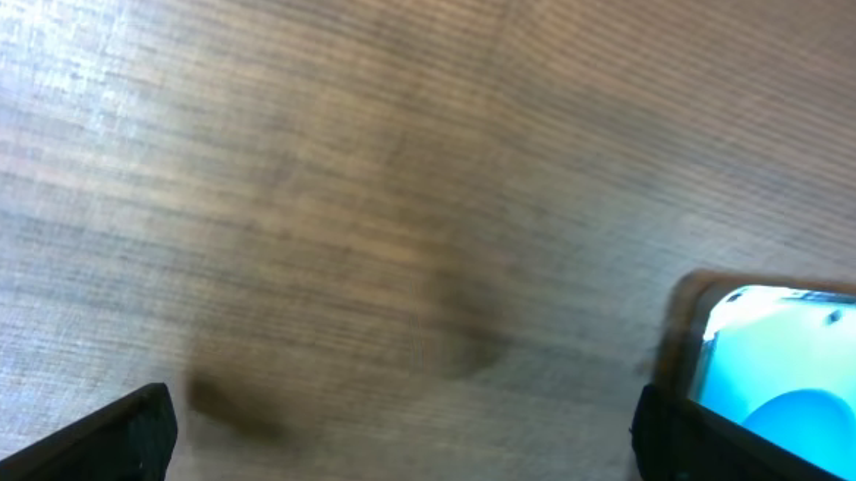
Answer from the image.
(1) Given the gripper's current pointing direction, how far ahead of the fingertips is the phone, in cm?
Solution: About 2.7 centimetres along the axis.
(2) Work out how far left or right the phone is from the claw. (Unit: cm)
Solution: Probably 9.8 centimetres to the right.
